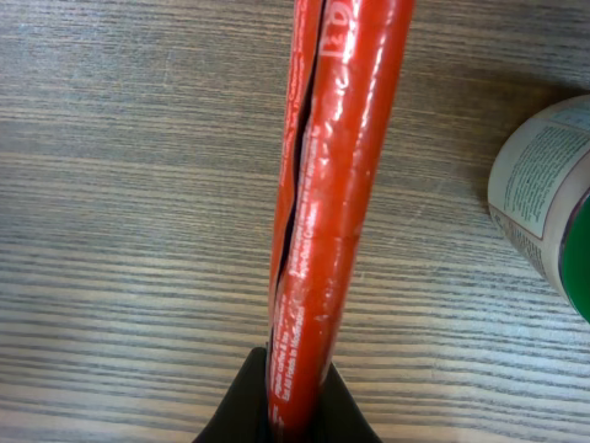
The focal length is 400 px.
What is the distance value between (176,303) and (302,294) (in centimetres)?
15.7

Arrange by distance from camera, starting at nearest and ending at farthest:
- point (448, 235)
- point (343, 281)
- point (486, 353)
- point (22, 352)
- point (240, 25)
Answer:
1. point (343, 281)
2. point (240, 25)
3. point (448, 235)
4. point (486, 353)
5. point (22, 352)

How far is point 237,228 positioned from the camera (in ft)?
0.60

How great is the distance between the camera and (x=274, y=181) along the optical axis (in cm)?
17.4

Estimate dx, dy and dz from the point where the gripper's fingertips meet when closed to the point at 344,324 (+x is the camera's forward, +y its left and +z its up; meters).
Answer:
(0.106, -0.026, -0.017)

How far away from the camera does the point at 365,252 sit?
185 millimetres

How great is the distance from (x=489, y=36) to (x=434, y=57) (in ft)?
0.07

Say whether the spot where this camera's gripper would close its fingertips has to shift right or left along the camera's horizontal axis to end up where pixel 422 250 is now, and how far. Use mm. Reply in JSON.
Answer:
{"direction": "right", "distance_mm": 59}

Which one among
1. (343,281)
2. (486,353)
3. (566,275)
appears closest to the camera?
(343,281)

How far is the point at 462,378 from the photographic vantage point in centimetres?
20.9

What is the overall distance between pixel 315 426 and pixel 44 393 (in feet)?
0.77

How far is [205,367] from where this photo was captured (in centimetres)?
21.7

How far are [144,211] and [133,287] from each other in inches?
1.70

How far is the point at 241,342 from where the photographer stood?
20.9 centimetres

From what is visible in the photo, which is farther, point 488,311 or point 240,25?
point 488,311

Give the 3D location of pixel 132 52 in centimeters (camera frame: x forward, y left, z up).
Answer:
(15.7, 6.5, 6.7)

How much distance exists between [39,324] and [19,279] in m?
0.03

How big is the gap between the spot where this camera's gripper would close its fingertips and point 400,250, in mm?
103

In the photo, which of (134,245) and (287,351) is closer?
(287,351)

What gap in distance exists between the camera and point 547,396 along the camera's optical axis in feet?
0.69

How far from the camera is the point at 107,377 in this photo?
0.740 feet

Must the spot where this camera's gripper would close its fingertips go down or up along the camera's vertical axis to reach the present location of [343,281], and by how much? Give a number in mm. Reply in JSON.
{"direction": "up", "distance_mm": 26}

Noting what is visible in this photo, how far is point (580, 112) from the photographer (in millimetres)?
131

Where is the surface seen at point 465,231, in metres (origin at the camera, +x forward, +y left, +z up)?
(0.177, -0.075, -0.005)

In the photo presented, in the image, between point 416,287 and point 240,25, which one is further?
point 416,287

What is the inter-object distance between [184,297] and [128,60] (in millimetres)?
111

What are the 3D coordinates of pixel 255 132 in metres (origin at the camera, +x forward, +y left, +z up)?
(0.166, 0.017, 0.037)
